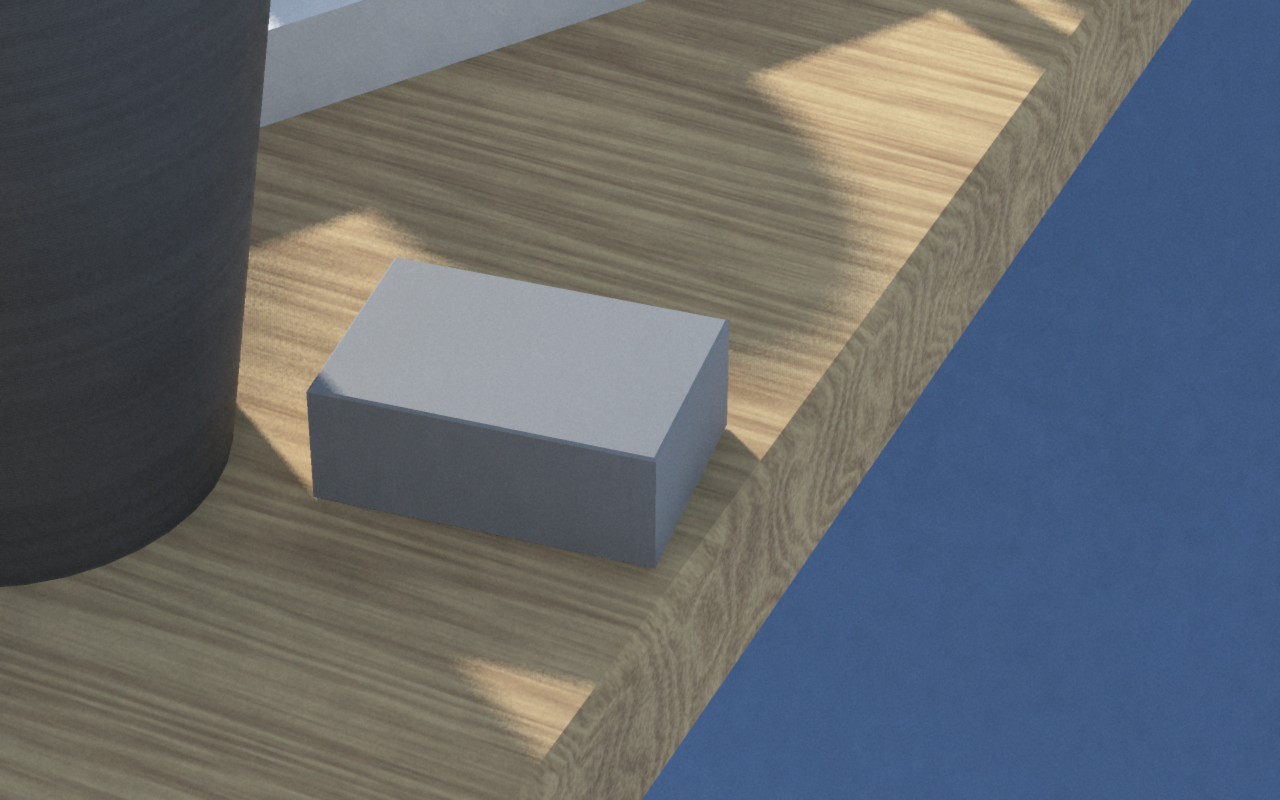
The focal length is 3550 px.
distance from the block @ 520,410 to the spot at pixel 643,533? Answer: roughly 0.023m
How far is the spot at pixel 1086,677 from the spot at pixel 34,163? Answer: roughly 0.898m
depth of the block @ 520,410 Answer: roughly 0.478m
Can you tell how far the spot at pixel 34,163 is from the camera? Answer: roughly 0.429m
The spot at pixel 655,550 from the spot at pixel 727,691, distance? Answer: roughly 0.898m
